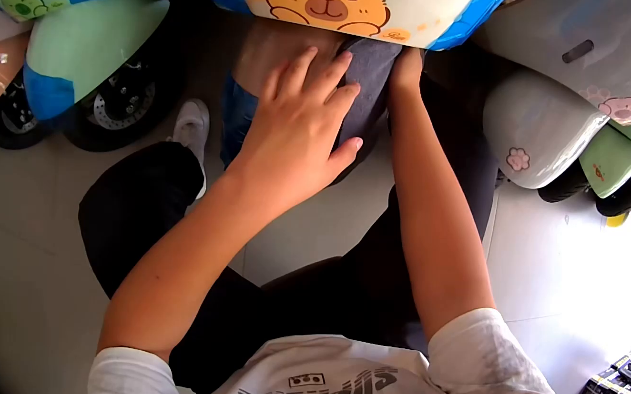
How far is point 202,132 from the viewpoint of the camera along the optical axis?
74.3 centimetres

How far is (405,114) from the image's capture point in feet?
1.18

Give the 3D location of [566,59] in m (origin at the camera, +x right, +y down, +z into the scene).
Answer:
(0.379, -0.210, 0.284)

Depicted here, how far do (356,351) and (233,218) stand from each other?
0.26m

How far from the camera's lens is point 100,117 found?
22.02 inches

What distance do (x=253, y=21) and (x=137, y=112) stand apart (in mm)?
493

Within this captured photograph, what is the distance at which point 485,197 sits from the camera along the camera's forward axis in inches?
15.52

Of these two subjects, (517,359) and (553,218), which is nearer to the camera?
(517,359)

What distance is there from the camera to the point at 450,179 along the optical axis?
1.063 feet

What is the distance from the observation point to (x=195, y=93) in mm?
733

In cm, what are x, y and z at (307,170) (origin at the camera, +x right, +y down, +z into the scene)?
(-0.7, -2.2, 25.1)

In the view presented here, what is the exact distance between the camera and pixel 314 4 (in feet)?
0.73

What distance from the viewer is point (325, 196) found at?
0.99 meters

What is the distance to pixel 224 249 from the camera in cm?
24.3

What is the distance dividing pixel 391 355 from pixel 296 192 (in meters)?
0.27

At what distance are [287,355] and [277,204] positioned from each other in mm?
236

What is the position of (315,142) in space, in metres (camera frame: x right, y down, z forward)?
(-0.001, -0.047, 0.252)

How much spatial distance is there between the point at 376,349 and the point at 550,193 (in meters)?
0.83

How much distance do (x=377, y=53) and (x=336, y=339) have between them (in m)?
0.38
